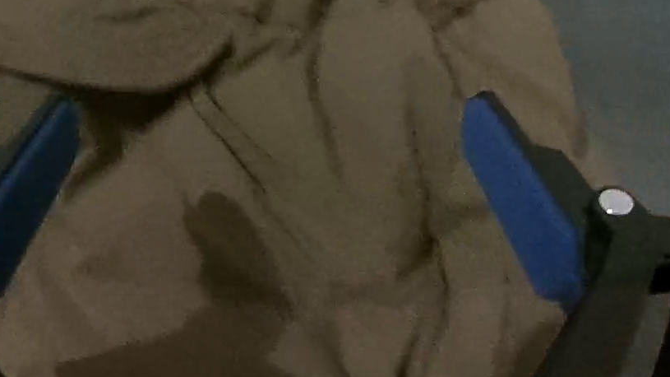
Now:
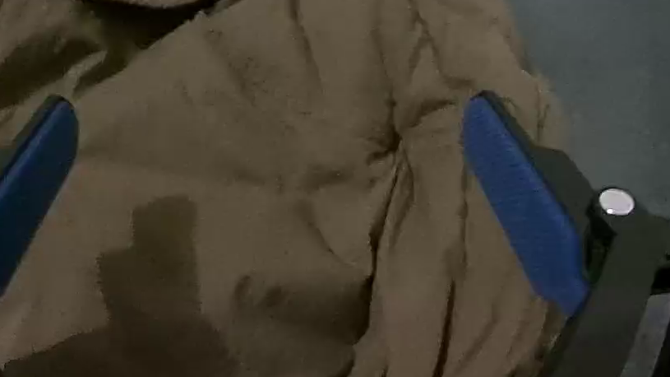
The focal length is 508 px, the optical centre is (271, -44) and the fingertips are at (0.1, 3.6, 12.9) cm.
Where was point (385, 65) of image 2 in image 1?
[421, 161]
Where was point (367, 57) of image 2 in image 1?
[399, 146]
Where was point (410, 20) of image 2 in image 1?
[453, 97]
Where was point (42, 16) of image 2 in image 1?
[19, 111]
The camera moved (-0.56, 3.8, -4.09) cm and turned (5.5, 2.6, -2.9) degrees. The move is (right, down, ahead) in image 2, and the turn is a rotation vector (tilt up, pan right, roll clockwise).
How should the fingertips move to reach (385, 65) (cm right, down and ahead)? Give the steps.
Same point in image 1: (421, 161)
Lens distortion: significant, but it mostly cancels in the depth
Corrected for the turn = (421, 161) rotated by (-5.5, -2.6, 2.9) degrees = (390, 224)
Disparity in y = 224 - 65 = 159 px
Pixels from centre = 224 - (-44) = 268 px
Depth = (focal length × move down - pixels from centre × move ahead) / disparity = (508 × 3.8 - 268 × (-4.09)) / 159 = (1930.4 - (-1096.12)) / 159 = 3026.52 / 159 = 19.0 cm
Right of the camera ≈ 4.4 cm
Down from the camera ≈ 4.2 cm
From the fingertips = (right, down, depth) - fingertips = (4.4, 4.2, 19.0) - (0.1, 3.6, 12.9) = (4.3, 0.6, 6.1) cm
Is that point where the fingertips would close? no
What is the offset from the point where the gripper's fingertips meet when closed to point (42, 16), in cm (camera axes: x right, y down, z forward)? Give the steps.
Same point in image 1: (19, 111)
Lens distortion: too large to triangulate
Depth by eye ≈ 17.7 cm
Right of the camera ≈ -8.7 cm
Down from the camera ≈ 2.3 cm
From the fingertips = (right, down, depth) - fingertips = (-8.7, 2.3, 17.7) - (0.1, 3.6, 12.9) = (-8.8, -1.3, 4.8) cm
Is that point where the fingertips would close? no
